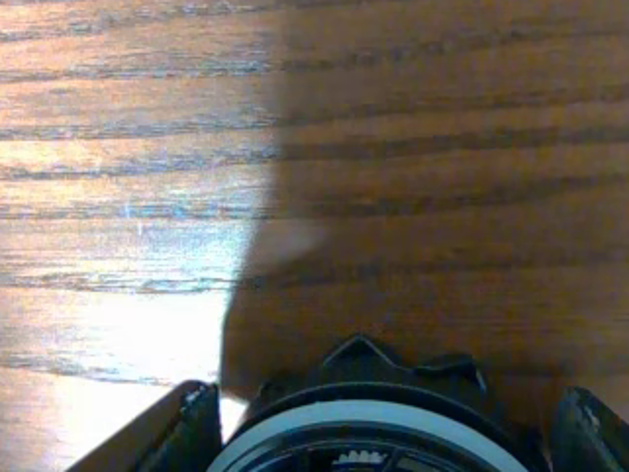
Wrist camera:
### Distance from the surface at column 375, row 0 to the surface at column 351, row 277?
40 mm

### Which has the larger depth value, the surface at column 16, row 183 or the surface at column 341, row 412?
the surface at column 16, row 183

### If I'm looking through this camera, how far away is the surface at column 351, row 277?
97 mm

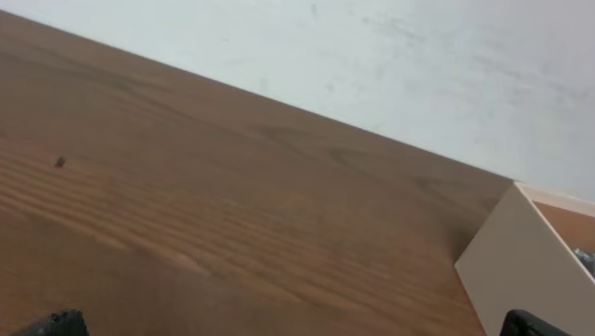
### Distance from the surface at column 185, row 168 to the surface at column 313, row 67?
257 mm

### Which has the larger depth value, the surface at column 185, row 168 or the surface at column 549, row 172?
the surface at column 549, row 172

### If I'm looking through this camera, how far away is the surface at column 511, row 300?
331 mm

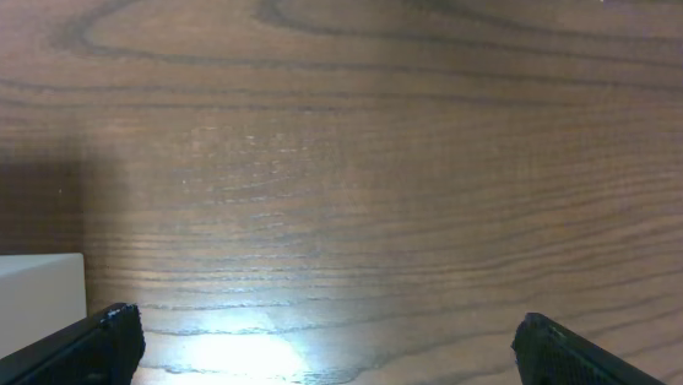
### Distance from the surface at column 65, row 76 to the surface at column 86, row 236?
108 mm

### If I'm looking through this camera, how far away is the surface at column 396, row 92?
251 mm

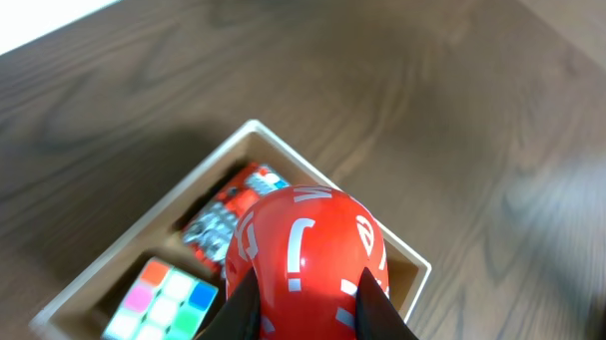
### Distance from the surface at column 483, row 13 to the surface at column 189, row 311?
698 mm

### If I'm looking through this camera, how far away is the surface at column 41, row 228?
276 mm

